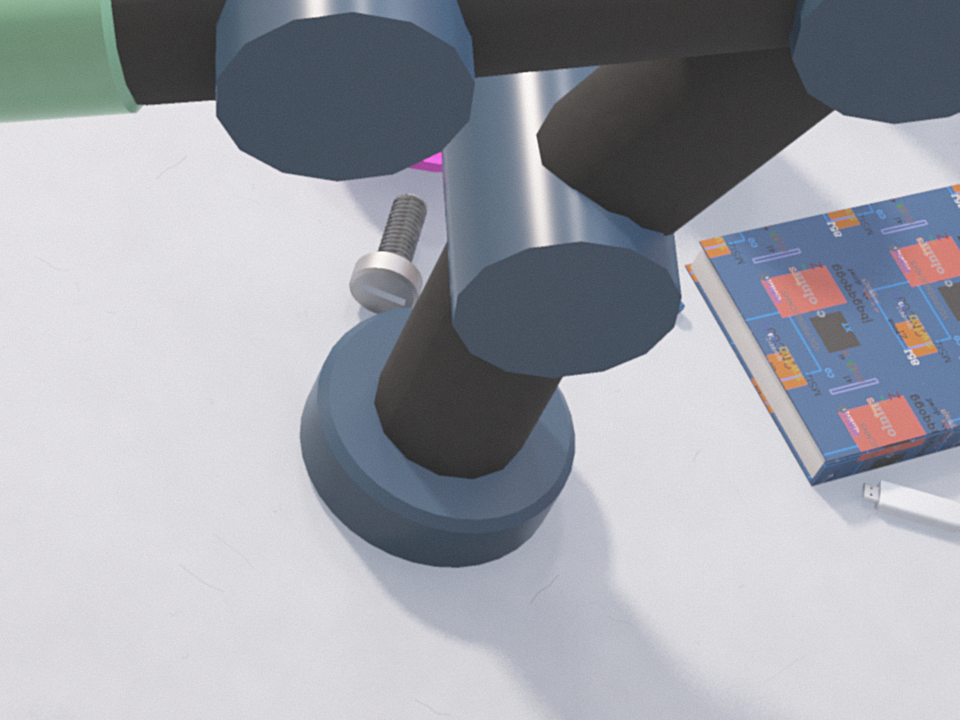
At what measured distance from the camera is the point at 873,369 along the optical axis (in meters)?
1.40

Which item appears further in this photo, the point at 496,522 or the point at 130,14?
the point at 496,522

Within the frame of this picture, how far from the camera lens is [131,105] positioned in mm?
1052

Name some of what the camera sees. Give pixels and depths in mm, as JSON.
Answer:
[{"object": "plug", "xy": [914, 505], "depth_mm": 1378}]

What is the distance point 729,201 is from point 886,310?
0.09 metres

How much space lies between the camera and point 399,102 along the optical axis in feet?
3.36

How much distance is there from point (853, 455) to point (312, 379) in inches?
9.40

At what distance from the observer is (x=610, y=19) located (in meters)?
1.04

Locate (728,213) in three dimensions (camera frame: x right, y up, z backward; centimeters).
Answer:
(11.5, 6.8, -145.4)

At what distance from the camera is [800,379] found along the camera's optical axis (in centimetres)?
138.3

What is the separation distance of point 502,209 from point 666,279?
0.07 m

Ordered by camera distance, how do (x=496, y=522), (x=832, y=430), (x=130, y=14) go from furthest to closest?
1. (x=832, y=430)
2. (x=496, y=522)
3. (x=130, y=14)

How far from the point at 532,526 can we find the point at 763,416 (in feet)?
0.49

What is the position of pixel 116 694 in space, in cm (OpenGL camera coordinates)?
(-13.9, -12.8, -120.9)

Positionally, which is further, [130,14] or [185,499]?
[185,499]

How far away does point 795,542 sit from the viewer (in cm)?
135.5

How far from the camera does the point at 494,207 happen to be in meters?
1.15

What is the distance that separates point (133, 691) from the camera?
3.975 feet
